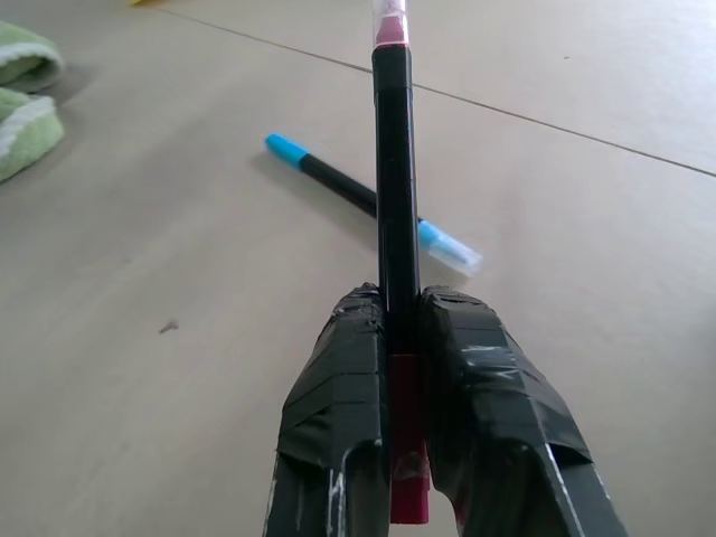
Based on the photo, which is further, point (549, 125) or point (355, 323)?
point (549, 125)

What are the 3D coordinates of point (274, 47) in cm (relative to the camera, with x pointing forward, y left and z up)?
(34.9, 6.2, 17.6)

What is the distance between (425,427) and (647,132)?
0.239 m

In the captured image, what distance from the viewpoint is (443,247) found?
0.662 feet

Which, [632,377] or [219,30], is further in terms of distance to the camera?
[219,30]

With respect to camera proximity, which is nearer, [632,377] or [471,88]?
[632,377]

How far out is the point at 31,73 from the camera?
13.10 inches

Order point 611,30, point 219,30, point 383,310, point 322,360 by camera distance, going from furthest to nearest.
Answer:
point 219,30 → point 611,30 → point 383,310 → point 322,360

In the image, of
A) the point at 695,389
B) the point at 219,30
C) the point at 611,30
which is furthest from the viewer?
the point at 219,30

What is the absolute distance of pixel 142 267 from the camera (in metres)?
0.235

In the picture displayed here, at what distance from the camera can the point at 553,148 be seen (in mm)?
241

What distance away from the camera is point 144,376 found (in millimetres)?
198

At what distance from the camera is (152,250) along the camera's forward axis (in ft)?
0.794

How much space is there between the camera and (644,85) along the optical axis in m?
0.260

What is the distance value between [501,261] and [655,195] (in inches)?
3.41

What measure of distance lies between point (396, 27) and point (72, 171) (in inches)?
10.72

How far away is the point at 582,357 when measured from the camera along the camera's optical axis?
0.569 feet

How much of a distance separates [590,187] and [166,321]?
0.725 ft

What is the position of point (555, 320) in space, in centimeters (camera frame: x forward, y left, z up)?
(18.4, -8.5, -2.2)

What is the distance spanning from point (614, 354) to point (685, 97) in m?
0.174

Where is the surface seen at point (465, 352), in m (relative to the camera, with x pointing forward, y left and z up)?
(0.066, -0.017, -0.013)

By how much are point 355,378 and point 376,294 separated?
3.6 cm

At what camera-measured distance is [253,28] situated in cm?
37.4
